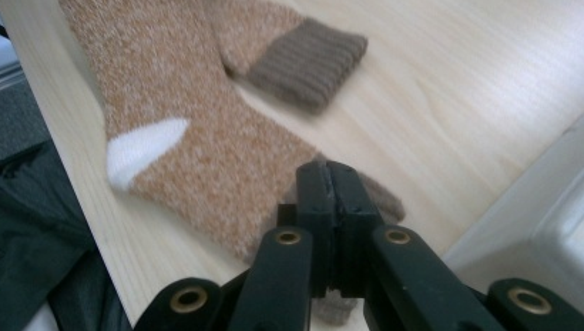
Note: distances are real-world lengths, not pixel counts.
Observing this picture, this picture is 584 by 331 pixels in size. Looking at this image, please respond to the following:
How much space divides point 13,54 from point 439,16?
139.3 centimetres

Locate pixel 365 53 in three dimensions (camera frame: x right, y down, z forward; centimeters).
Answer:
(5.9, -9.1, 25.0)

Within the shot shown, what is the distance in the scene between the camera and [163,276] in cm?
18.2

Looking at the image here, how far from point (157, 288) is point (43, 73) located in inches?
8.27

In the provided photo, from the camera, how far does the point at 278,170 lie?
196 millimetres

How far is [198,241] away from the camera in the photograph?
0.19 meters

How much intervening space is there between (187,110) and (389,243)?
0.589ft

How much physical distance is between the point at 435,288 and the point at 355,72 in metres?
0.23

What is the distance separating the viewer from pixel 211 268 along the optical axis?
0.604 ft

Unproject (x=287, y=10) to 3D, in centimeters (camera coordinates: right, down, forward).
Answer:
(-0.4, -13.6, 27.0)

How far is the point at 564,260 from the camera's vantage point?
3.42 inches

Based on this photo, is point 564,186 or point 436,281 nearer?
point 436,281

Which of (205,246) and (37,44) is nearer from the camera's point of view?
(205,246)

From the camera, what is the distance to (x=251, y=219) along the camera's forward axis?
0.18m

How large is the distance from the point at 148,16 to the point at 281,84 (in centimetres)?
11.7

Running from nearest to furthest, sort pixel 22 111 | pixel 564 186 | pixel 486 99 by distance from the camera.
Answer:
pixel 564 186 → pixel 486 99 → pixel 22 111

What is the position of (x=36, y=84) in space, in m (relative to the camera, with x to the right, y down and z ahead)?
(-0.207, -0.065, 0.250)

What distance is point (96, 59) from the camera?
0.26 meters

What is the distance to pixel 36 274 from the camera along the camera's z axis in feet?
0.84

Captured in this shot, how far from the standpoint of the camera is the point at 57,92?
24.7cm

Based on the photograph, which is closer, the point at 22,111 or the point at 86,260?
the point at 86,260

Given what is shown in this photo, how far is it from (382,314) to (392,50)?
25.4 cm

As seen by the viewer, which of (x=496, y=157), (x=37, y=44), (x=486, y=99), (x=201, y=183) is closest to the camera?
(x=201, y=183)
